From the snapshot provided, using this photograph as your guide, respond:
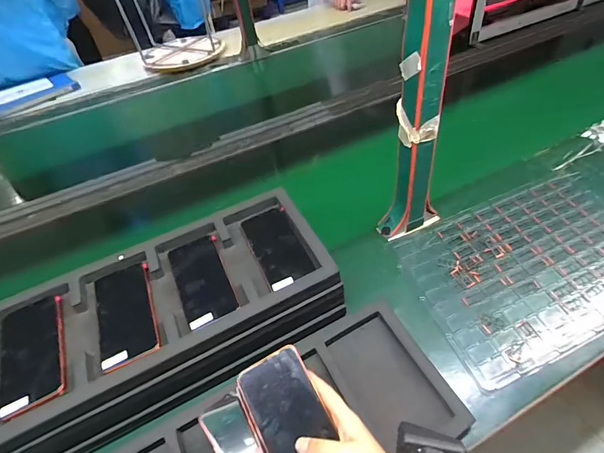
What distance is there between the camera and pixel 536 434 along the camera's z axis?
1032 millimetres

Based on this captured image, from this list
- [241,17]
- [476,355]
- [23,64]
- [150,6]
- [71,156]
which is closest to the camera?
[476,355]

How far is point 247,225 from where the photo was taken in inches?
25.59

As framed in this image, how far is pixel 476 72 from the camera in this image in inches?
57.79

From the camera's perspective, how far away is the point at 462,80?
1.515 meters

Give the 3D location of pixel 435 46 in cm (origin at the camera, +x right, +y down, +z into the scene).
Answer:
(17.6, -23.6, 47.2)

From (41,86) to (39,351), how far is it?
120.3cm

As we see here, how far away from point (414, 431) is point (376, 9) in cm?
166.1

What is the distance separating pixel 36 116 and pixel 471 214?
4.502 feet

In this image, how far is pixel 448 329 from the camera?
0.581 meters

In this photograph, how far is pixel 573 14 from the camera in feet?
4.810

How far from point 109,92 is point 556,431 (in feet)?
5.934

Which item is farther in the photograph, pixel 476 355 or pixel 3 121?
pixel 3 121

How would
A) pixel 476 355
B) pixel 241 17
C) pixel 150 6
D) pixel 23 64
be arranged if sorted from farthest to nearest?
pixel 150 6 > pixel 23 64 > pixel 241 17 > pixel 476 355

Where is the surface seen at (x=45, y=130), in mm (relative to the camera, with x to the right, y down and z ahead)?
(-1019, -385, 1586)

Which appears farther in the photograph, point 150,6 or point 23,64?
point 150,6

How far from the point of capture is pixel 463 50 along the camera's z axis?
1.348m

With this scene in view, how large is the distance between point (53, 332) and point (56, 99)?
105.8 centimetres

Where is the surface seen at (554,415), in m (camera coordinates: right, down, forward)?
(0.778, 0.581, 1.074)

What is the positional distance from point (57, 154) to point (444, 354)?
1.719 meters

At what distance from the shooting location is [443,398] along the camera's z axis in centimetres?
50.2

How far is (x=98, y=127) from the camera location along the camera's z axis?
64.73 inches

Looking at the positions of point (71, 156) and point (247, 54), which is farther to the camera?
point (71, 156)
